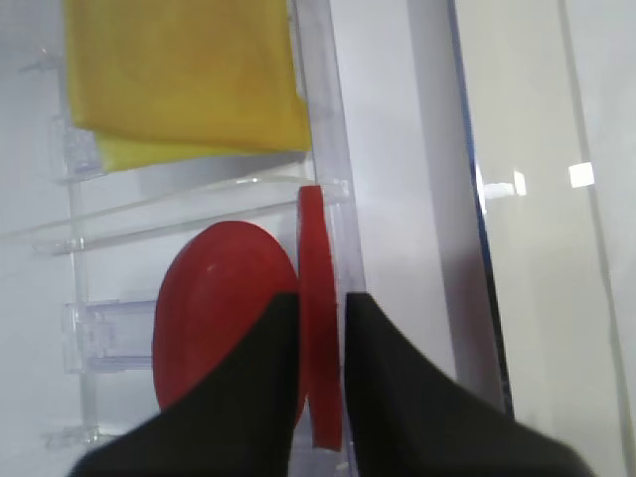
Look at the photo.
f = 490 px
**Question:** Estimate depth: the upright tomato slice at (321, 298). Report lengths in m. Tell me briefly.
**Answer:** In this image, the depth of the upright tomato slice at (321, 298) is roughly 0.114 metres.

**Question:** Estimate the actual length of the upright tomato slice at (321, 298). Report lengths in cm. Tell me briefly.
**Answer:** In real life, the upright tomato slice at (321, 298) is about 6.9 centimetres long.

